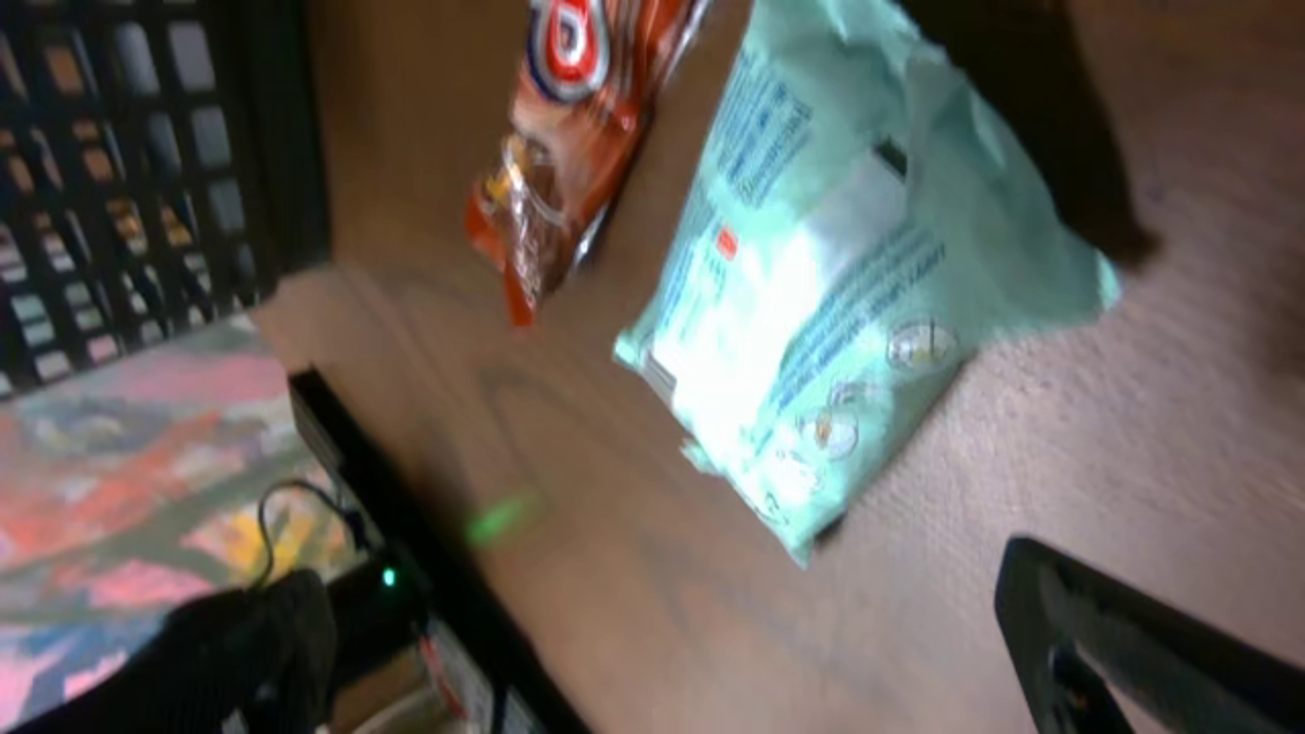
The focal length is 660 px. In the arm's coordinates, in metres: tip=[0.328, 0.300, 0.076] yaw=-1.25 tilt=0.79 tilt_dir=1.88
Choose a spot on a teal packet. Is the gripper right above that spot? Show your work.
Teal packet: at (877, 251)
Where the gripper would land: (861, 450)
Offset right in the image ≈ 0.003 m
Offset up in the image ≈ 0.043 m
Image right, in the arm's axes = (cos(yaw), sin(yaw)) = (cos(-1.25), sin(-1.25)) = (0.315, -0.949)
Image up, in the arm's axes = (-sin(yaw), cos(yaw)) = (0.949, 0.315)
Move = offset right × image right + offset up × image up = 0.003 × (0.315, -0.949) + 0.043 × (0.949, 0.315) = (0.042, 0.011) m
Target = tip + move = (0.328, 0.300) + (0.042, 0.011) = (0.370, 0.311) m
Distance to move = √(0.042² + 0.011²) = 0.043 m
Lined up (within 0.02 m)? 0.043 ≥ 0.02, so no
